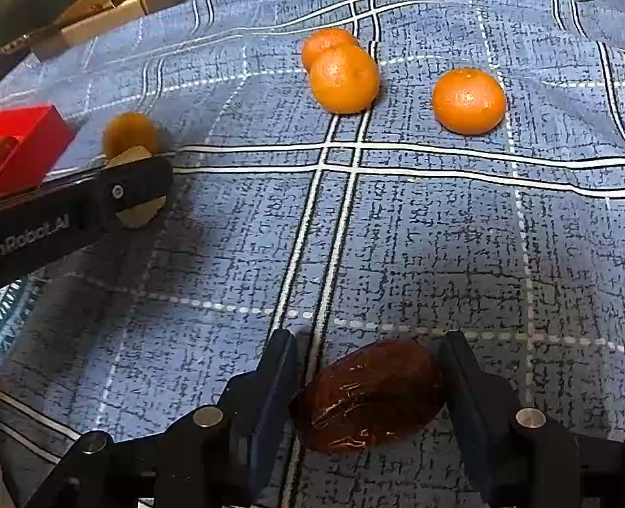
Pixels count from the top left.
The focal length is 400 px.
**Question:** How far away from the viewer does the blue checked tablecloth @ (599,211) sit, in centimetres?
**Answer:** approx. 13.4 centimetres

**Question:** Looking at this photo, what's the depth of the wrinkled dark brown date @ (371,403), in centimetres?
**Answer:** approx. 9.6 centimetres

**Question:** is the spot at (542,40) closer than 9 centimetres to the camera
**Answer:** no

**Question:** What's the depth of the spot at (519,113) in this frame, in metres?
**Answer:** approx. 0.166 metres

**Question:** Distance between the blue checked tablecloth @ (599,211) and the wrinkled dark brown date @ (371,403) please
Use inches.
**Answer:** approx. 4.9 inches

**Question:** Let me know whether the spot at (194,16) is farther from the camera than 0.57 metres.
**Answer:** no

